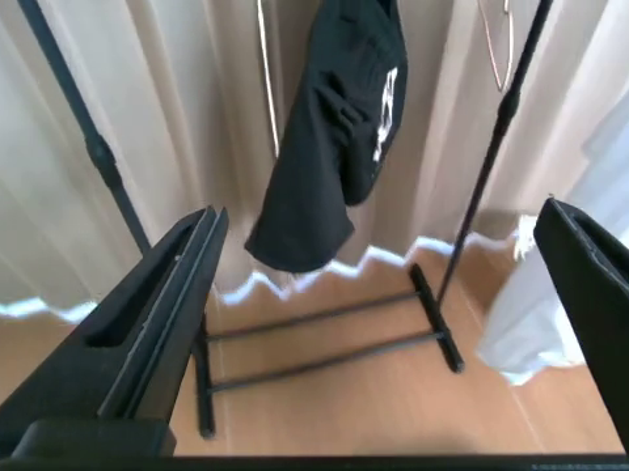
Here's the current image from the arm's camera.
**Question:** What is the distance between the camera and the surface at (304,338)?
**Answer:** Roughly 1.40 meters from the viewpoint.

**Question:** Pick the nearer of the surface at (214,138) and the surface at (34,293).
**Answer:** The surface at (214,138) is closest.

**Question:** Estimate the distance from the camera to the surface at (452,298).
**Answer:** Roughly 1.48 meters.

